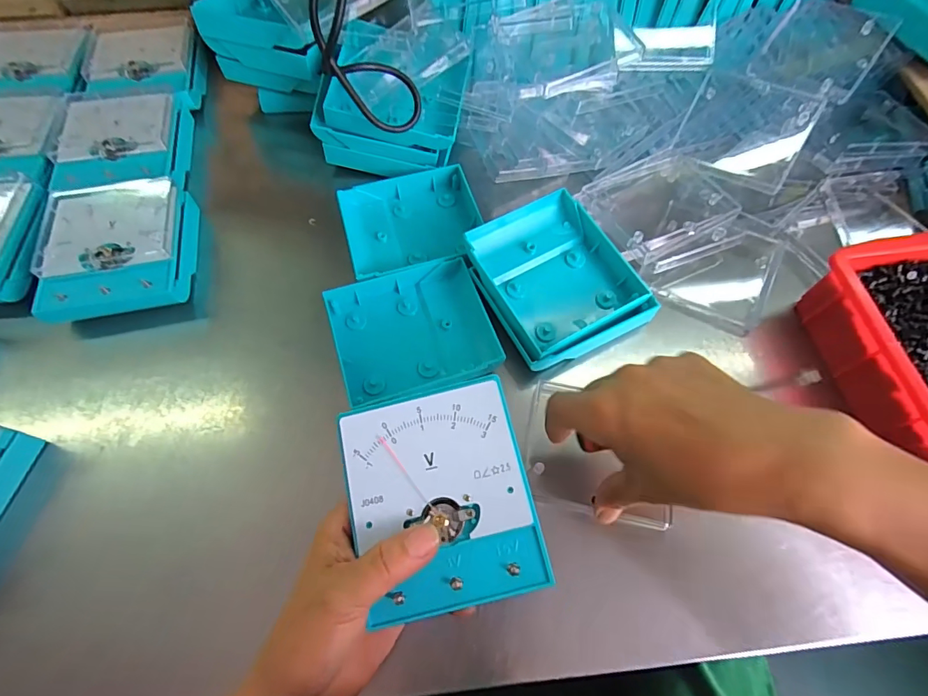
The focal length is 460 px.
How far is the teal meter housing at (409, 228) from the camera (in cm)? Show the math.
Edges: (346, 236), (476, 205)
True size ≈ 11.9 cm
Apparent size = √((476 − 346)² + (236 − 205)²) = 134 px
Distance = focal length × true size ÷ apparent size = 460 × 11.9 ÷ 134 = 40.9 cm
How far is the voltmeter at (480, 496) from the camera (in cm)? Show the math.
Edges: (400, 397), (456, 611)
True size ≈ 11.9 cm
Apparent size = √((456 − 400)² + (611 − 397)²) = 221 px
Distance = focal length × true size ÷ apparent size = 460 × 11.9 ÷ 221 = 24.8 cm
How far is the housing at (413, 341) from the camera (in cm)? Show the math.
Edges: (336, 352), (486, 311)
True size ≈ 12.0 cm
Apparent size = √((486 − 336)² + (352 − 311)²) = 156 px
Distance = focal length × true size ÷ apparent size = 460 × 12.0 ÷ 156 = 35.4 cm
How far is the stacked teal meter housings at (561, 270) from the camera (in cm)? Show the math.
Edges: (523, 206), (595, 349)
True size ≈ 12.6 cm
Apparent size = √((595 − 523)² + (349 − 206)²) = 160 px
Distance = focal length × true size ÷ apparent size = 460 × 12.6 ÷ 160 = 36.2 cm
